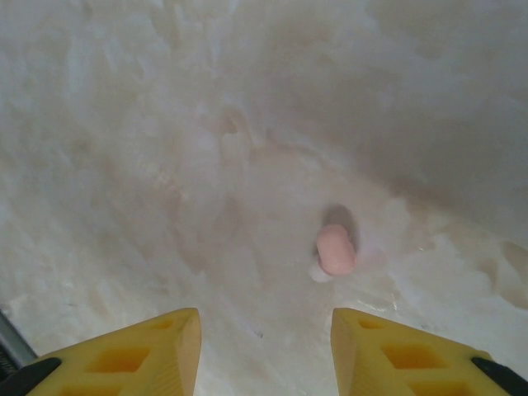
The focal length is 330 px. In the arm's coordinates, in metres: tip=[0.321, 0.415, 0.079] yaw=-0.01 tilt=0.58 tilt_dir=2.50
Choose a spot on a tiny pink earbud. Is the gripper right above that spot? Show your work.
Tiny pink earbud: pixel (336, 249)
Spot straight below the gripper: (323, 269)
Gap right in the image ~ 0.006 m
Gap up in the image ~ 0.010 m
Image right, in the arm's axes = (cos(yaw), sin(yaw)) = (cos(-0.01), sin(-0.01)) = (1.000, -0.010)
Image up, in the arm's axes = (-sin(yaw), cos(yaw)) = (0.010, 1.000)
Move = gap right * image right + gap up * image up = 0.006 * (1.000, -0.010) + 0.010 * (0.010, 1.000) = (0.006, 0.010) m
Goal = tip + move = (0.321, 0.415) + (0.006, 0.010) = (0.327, 0.425) m
Distance to move = sqrt(0.006**2 + 0.010**2) = 0.012 m
Lined up (within 0.02 m)? 0.012 < 0.02, so yes
